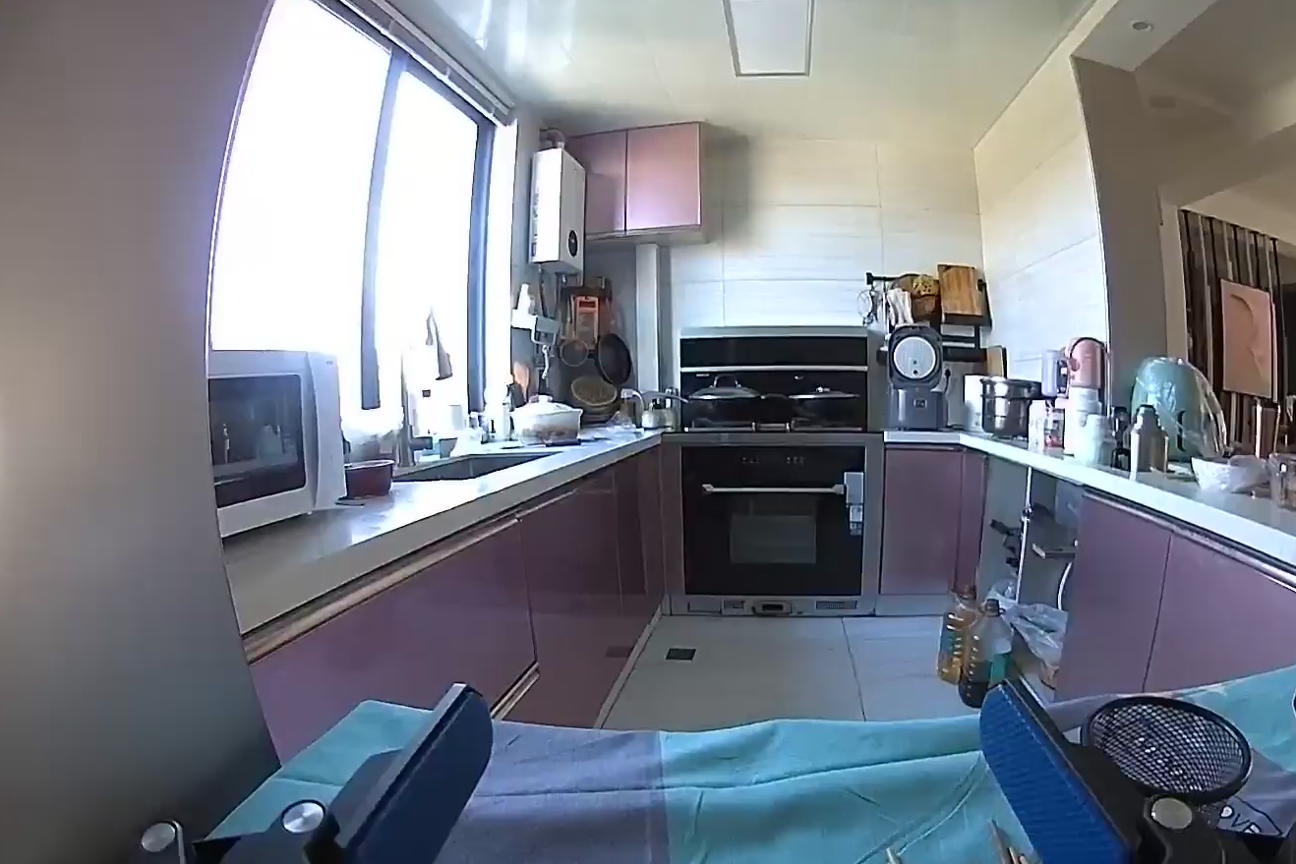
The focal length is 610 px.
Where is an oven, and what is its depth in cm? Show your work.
Pixel: (778, 522)
Endpoints: (683, 519), (879, 526)
Size in pixels = √((879 − 683)² + (526 − 519)²) = 196 px
True size ≈ 86.4 cm
Distance from the camera = focal length × true size / size in pixels = 610 × 86.4 / 196 = 268.9 cm
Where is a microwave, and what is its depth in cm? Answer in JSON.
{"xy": [275, 432], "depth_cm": 70.0}
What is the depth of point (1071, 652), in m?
1.423
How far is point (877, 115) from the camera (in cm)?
244.5
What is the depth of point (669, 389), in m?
3.044
